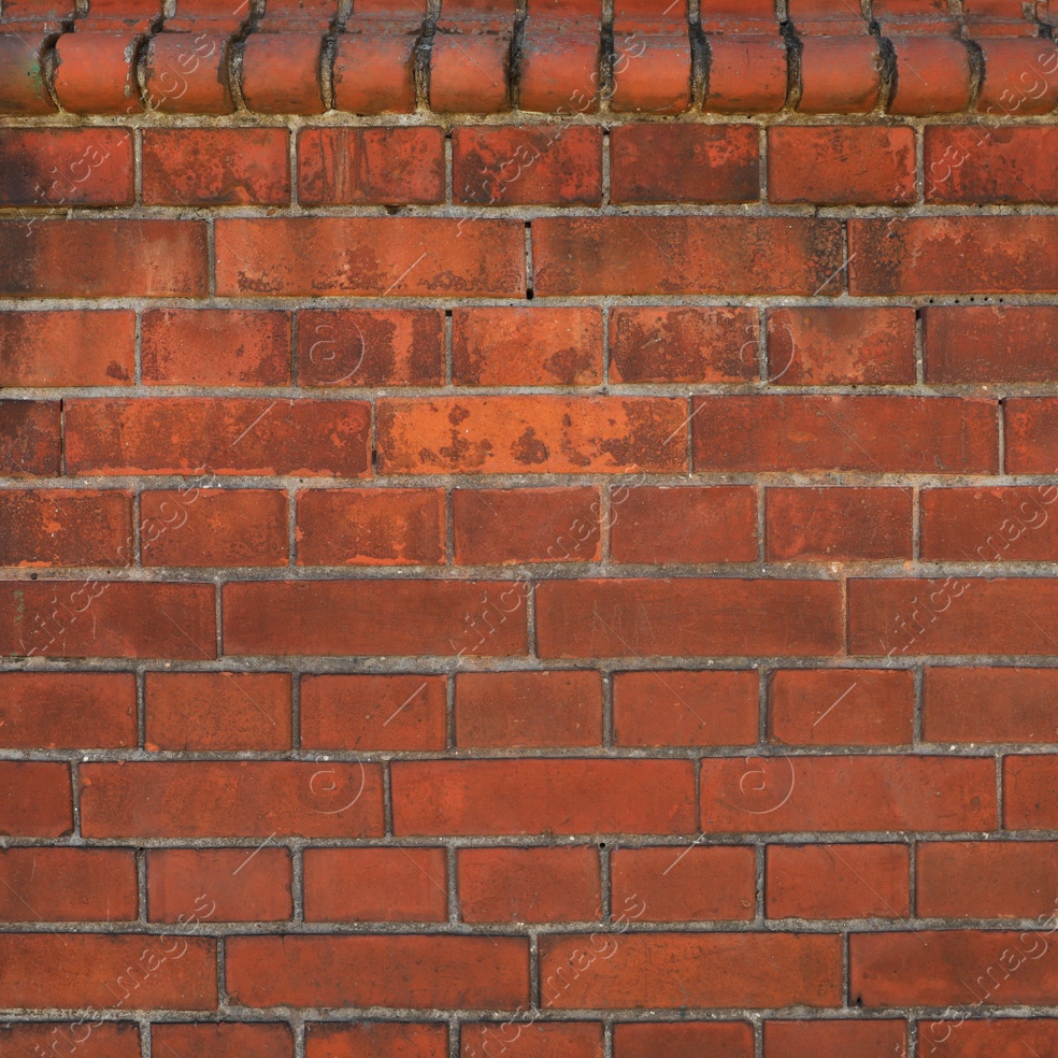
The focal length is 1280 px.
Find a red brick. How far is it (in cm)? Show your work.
Position in the image: (531, 434)
Endpoints: (376, 434), (686, 434)
Size in the image = 686 - 376 = 310 px
True size ~ 22.0 cm
Distance from the camera = focal length * true size / size in the image = 1280 * 22.0 / 310 = 90.8 cm
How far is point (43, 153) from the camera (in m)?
0.909
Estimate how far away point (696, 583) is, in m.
0.913
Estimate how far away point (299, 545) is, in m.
0.915
